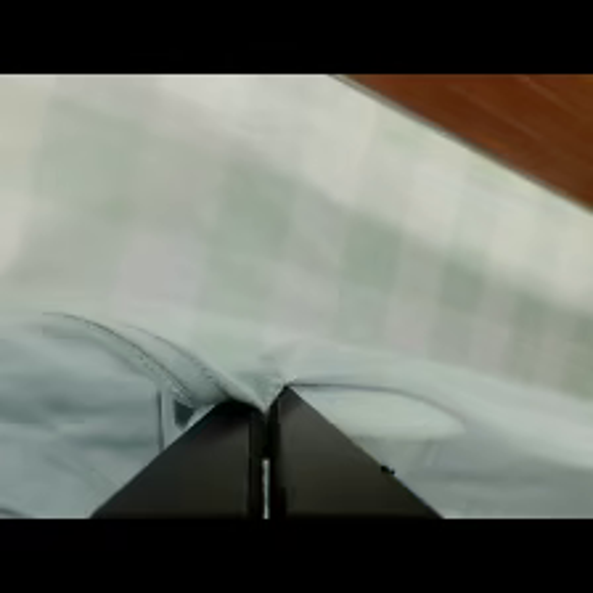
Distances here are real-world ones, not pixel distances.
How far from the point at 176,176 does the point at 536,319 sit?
0.270 metres

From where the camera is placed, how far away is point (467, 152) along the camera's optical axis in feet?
1.196

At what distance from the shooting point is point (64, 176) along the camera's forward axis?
9.32 inches

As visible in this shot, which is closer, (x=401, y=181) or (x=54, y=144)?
(x=54, y=144)

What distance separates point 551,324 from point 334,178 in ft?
0.692

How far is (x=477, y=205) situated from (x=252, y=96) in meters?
0.163

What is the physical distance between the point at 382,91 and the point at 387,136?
0.073 feet

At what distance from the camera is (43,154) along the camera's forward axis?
0.232 meters

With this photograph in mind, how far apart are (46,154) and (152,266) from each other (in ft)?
0.191

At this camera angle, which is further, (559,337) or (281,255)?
(559,337)

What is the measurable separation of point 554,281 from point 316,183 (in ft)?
0.695

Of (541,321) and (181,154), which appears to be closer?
(181,154)

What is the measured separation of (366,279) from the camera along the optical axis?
329 mm

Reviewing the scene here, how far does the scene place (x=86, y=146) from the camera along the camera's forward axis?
0.787ft

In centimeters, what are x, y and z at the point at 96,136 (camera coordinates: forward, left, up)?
(24.2, 6.8, 6.5)

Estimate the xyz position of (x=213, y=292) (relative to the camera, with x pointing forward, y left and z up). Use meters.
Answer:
(0.278, 0.028, 0.006)

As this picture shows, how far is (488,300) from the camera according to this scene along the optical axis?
38.8cm

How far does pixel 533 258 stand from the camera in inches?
16.15

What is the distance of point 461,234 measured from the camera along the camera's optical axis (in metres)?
0.368

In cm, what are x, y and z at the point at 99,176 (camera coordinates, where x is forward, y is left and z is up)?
(24.4, 6.8, 5.0)

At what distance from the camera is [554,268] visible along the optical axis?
1.394ft
